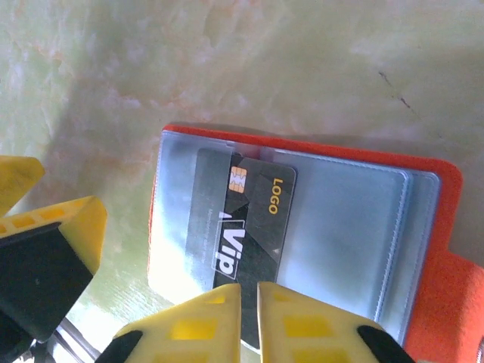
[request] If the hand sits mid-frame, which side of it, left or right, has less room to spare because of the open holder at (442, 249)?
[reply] Right
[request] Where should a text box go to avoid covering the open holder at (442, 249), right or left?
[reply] Left
